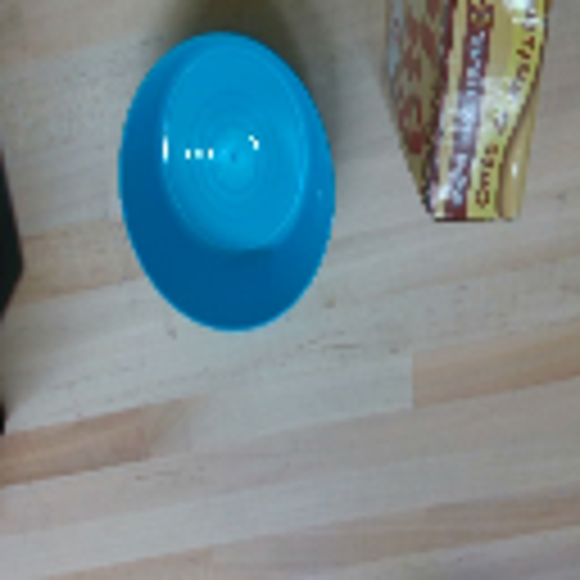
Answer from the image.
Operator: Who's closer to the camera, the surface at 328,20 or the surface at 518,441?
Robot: The closer one is the surface at 328,20.
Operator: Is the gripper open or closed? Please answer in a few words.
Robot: Cannot be determined from this view
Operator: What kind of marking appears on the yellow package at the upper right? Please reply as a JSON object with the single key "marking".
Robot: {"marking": "printed lettering"}
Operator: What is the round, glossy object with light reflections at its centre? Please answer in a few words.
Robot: A blue bowl
